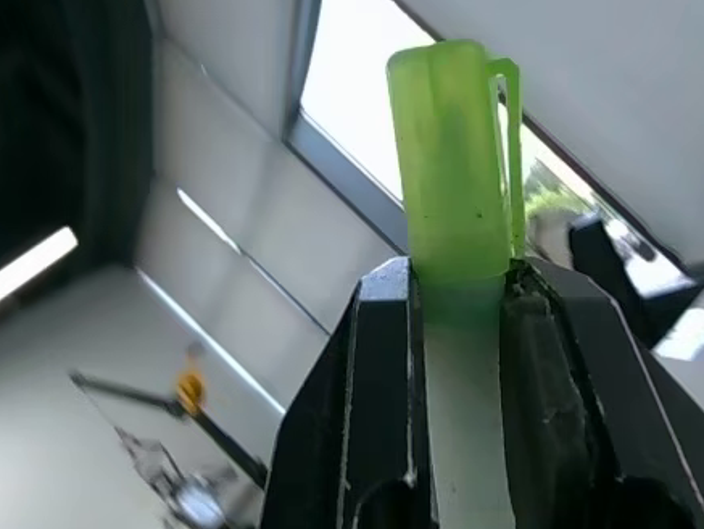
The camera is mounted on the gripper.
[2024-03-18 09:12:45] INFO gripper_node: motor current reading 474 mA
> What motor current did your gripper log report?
474 mA
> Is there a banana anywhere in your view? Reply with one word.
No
> How far does point [400, 168] lie from the point of view of this shot? Tell me briefly.
0.094 m or so.
> Please estimate how far point [511, 454] lies from the lime green marker @ [448, 187]. Tell me briefly.
approx 0.037 m
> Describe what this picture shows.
Dark gripper fingers hold an upright object with a translucent green top and a clip, with a pale wall, a bright window and a blurry jointed arm in the background.
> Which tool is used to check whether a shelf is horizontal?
A spirit level
> Distance of the lime green marker @ [448, 187] from the lens? Answer in a sentence.
Its depth is about 0.090 m.
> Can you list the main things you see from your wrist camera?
Green-capped object, dark gripper fingers, window, wall, lamp-like arm
> How far from the camera would you say point [643, 366] is? Tell me briefly.
Maybe 0.067 m.
